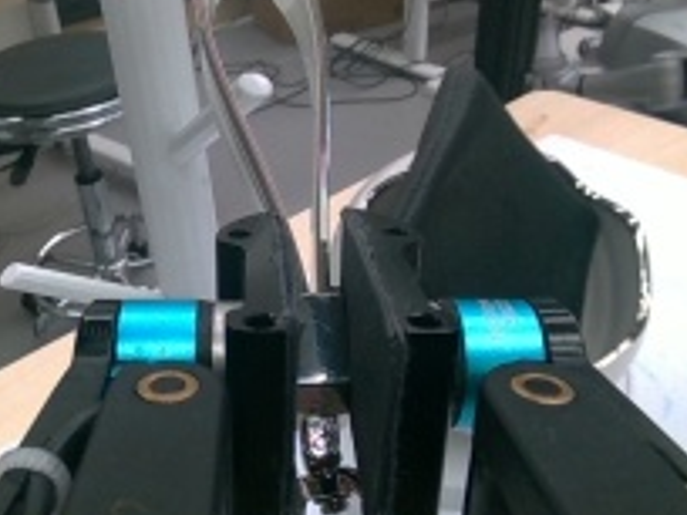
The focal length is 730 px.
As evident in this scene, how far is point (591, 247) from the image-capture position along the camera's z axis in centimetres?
34.4

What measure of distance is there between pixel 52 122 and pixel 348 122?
3.907ft

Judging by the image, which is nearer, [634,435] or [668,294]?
[634,435]

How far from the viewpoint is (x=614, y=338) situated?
1.012 feet

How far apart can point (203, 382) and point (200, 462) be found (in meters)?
0.013

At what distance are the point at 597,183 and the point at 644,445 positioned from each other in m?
0.491

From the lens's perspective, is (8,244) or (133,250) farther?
(8,244)

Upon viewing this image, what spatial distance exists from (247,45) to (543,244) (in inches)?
94.16

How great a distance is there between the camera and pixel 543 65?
2.087 metres

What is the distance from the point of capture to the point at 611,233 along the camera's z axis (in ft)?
1.127

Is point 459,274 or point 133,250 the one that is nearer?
point 459,274

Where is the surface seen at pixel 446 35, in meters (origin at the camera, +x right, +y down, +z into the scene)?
(0.336, -0.749, 2.541)

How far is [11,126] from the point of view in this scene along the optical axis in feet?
3.204

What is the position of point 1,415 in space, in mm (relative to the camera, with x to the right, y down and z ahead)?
(-182, 84, 368)

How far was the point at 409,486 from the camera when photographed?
0.289 ft

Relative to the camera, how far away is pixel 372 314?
92 mm

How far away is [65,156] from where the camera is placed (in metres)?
1.950

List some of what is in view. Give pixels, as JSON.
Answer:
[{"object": "metal carabiner", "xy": [267, 69]}]
